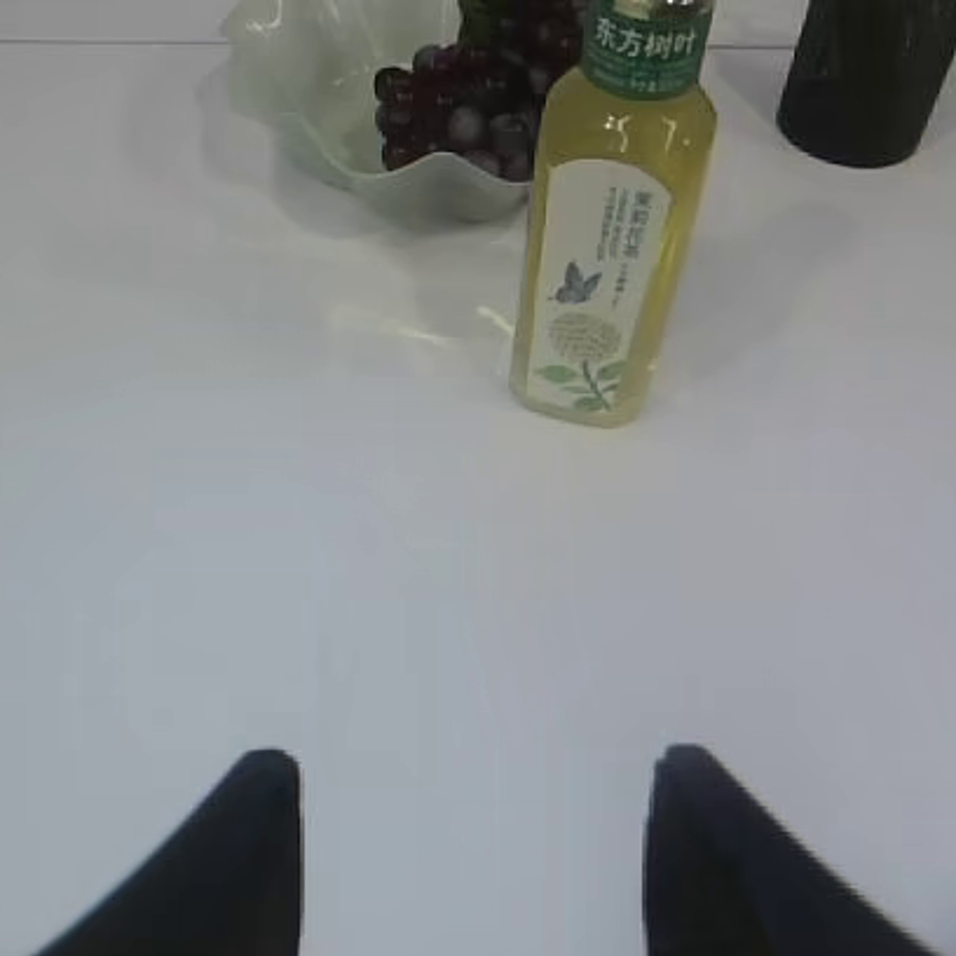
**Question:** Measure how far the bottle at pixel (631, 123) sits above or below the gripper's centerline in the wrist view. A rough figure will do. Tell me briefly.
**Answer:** Target offset 60 mm up.

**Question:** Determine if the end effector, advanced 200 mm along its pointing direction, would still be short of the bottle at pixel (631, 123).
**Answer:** Yes.

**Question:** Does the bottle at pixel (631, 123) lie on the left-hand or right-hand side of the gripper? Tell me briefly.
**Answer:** Right, judging by the image.

